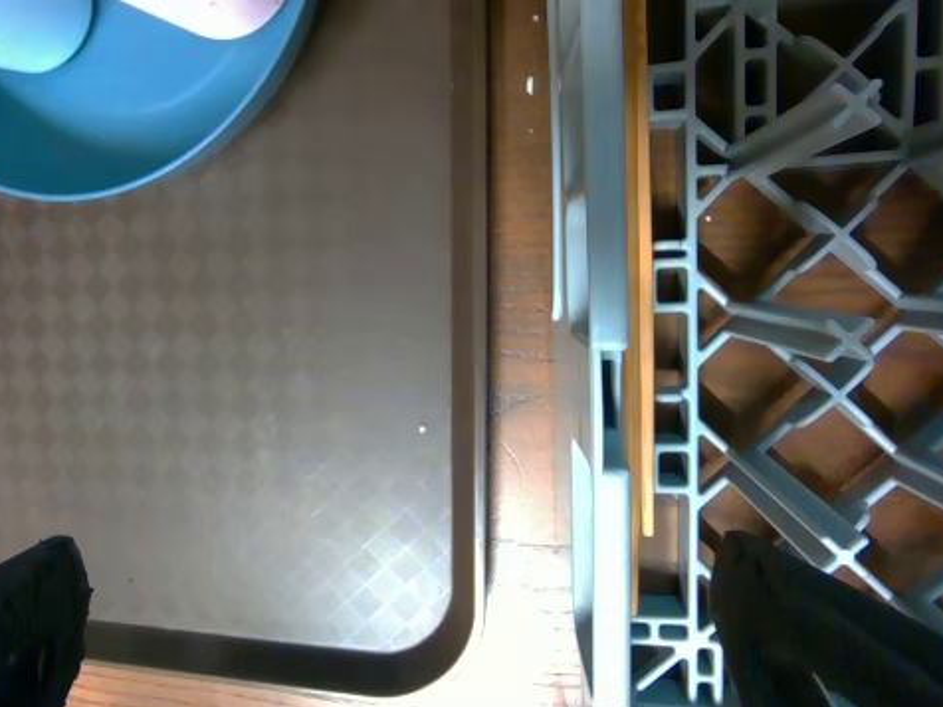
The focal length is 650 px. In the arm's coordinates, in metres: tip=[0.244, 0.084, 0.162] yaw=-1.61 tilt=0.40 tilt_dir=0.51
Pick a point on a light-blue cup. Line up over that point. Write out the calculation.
Light-blue cup: at (22, 36)
Where the gripper would land: (474, 405)
Gap right in the picture ≈ -0.174 m
Gap up in the picture ≈ 0.143 m
Picture right, in the arm's axes = (cos(yaw), sin(yaw)) = (cos(-1.61), sin(-1.61)) = (-0.039, -0.999)
Picture up, in the arm's axes = (-sin(yaw), cos(yaw)) = (0.999, -0.039)
Move = gap right · picture right + gap up · picture up = -0.174 · (-0.039, -0.999) + 0.143 · (0.999, -0.039) = (0.150, 0.168) m
Goal = tip + move = (0.244, 0.084) + (0.150, 0.168) = (0.394, 0.252) m
Distance to move = √(0.150² + 0.168²) = 0.225 m
Lined up before moving (within 0.02 m)? 0.225 ≥ 0.02, so no
